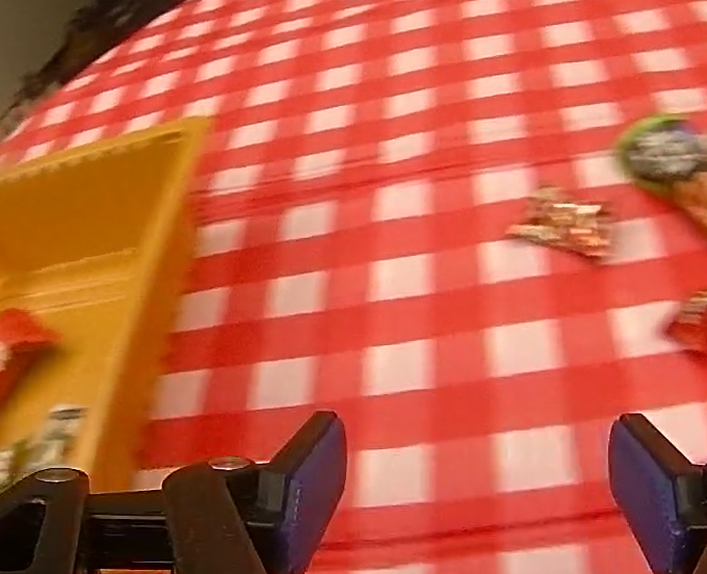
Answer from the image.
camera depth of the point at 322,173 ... 46.3 centimeters
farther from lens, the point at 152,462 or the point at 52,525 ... the point at 152,462
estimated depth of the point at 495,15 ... 54.9 centimeters
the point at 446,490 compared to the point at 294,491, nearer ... the point at 294,491
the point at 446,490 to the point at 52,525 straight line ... 22.5 centimeters
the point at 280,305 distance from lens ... 39.3 centimeters
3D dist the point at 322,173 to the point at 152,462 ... 20.4 centimeters
